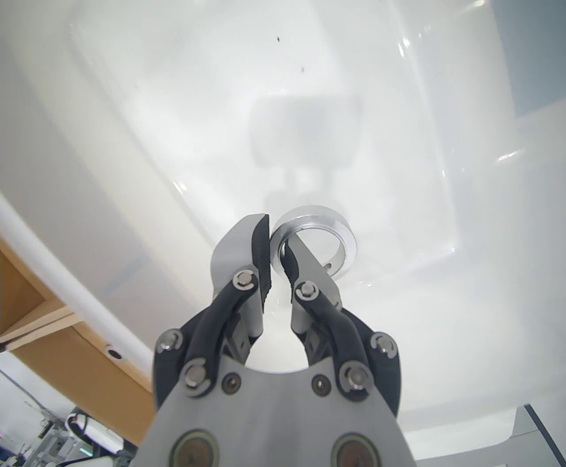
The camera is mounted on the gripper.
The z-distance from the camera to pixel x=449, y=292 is 17.1 centimetres.
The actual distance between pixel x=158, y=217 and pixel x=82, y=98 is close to 9.8 centimetres.
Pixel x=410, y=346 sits 20.4 centimetres from the camera.
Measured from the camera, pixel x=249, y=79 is 12.4 centimetres away.
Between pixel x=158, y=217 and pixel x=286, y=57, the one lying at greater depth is pixel x=158, y=217.
